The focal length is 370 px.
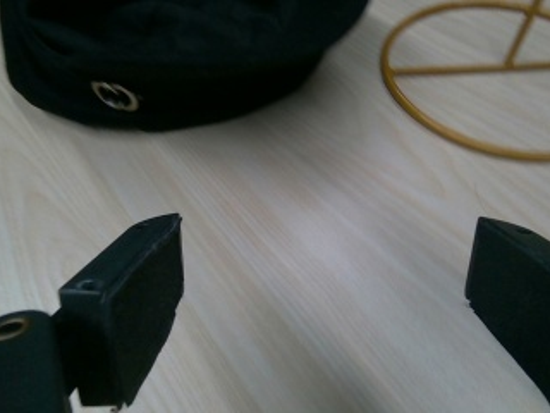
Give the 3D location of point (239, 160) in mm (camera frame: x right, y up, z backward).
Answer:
(-20, 26, -212)

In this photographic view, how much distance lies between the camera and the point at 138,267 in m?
0.07

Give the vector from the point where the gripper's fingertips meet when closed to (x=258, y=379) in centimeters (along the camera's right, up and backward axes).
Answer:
(-1.9, -6.2, -3.7)

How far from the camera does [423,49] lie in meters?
0.26

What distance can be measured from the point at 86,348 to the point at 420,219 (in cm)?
15.9

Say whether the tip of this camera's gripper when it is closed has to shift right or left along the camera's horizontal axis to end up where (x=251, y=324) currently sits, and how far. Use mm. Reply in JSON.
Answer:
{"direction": "left", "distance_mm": 23}

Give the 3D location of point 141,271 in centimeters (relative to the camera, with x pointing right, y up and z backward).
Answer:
(-2.6, -1.2, -7.3)

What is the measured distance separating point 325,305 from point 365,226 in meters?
0.04

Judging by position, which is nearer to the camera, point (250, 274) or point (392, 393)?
point (392, 393)

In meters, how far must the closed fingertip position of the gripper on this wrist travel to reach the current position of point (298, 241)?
0.07

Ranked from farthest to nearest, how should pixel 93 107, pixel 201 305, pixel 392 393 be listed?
1. pixel 93 107
2. pixel 201 305
3. pixel 392 393

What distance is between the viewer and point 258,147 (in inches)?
8.54

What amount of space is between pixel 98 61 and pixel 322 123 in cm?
12.5

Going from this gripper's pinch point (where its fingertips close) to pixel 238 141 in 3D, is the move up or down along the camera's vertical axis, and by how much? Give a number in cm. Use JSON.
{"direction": "up", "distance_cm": 4.4}

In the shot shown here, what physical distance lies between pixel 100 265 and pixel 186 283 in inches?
4.16

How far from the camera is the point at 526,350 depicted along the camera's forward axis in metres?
0.07

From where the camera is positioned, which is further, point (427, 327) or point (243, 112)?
point (243, 112)

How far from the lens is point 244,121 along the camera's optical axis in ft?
0.75

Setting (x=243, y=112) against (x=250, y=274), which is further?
(x=243, y=112)

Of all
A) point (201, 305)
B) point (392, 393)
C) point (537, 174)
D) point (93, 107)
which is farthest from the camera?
point (93, 107)

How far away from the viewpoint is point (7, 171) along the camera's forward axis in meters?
0.22

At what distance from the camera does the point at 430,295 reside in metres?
0.16

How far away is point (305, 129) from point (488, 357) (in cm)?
14.7

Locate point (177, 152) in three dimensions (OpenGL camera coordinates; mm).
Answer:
(-56, 32, -219)

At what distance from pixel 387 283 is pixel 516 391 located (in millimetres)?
62

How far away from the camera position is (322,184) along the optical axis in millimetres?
200

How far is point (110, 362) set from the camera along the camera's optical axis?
0.07 m
